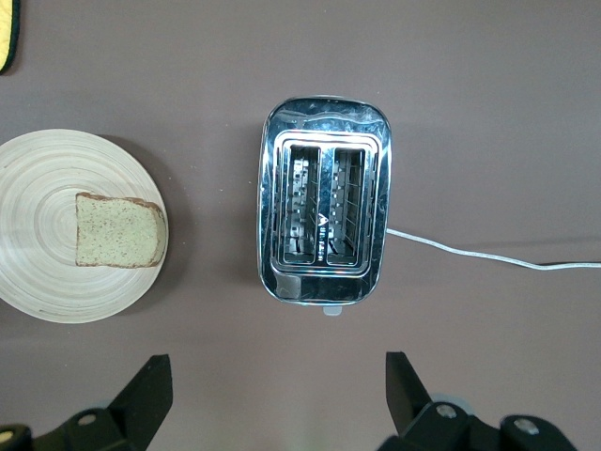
depth from camera for the plate at (38, 272)
59.2 cm

depth from camera for the point at (120, 70)
56.7 cm

depth from camera for the point at (362, 274)
44.6 cm

